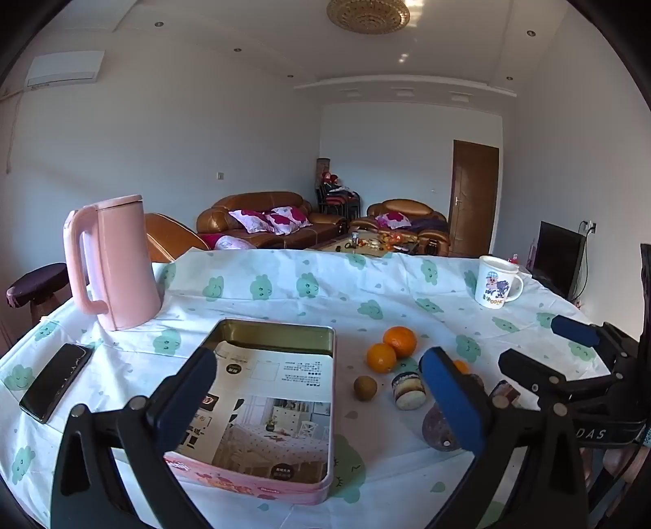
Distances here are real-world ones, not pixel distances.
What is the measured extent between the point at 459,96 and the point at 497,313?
4.293m

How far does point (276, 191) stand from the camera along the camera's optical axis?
3.486 metres

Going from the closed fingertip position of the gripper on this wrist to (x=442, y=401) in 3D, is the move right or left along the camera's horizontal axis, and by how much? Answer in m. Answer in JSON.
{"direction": "right", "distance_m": 0.051}

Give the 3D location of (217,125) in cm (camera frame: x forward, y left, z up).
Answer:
(244.2, 123.0, 187.4)

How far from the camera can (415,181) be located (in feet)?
13.127

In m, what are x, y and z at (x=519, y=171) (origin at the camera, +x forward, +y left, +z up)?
(2.532, -2.995, 1.592)

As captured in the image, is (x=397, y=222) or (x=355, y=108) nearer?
(x=397, y=222)

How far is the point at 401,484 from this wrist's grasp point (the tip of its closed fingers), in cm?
15.3

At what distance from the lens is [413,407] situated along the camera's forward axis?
22.5cm

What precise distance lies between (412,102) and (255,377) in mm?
5029

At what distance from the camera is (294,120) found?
368.2cm

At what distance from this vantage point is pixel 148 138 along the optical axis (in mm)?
1741

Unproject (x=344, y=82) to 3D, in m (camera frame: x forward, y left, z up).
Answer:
(3.121, -0.417, 3.200)

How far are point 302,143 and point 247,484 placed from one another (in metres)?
4.711

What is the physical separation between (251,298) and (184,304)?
13.1 centimetres

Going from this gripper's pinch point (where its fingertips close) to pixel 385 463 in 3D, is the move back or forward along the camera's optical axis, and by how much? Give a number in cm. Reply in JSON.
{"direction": "forward", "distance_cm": 3.7}

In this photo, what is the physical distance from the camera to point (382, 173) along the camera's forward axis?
422.2 cm

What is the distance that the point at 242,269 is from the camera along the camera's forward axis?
498mm

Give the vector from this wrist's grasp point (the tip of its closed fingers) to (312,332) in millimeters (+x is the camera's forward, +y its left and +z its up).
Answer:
(174, 8, -33)

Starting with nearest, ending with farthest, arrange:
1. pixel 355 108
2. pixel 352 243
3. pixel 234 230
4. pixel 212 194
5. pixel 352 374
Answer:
pixel 352 374 < pixel 352 243 < pixel 234 230 < pixel 212 194 < pixel 355 108

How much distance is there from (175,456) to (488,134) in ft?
16.778

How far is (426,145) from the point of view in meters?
3.707

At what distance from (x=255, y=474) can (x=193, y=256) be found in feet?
1.485

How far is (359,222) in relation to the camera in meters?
3.681

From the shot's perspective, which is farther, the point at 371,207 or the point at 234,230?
the point at 371,207

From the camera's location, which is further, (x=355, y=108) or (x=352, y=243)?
(x=355, y=108)

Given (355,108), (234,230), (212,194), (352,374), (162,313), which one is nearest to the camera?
(352,374)
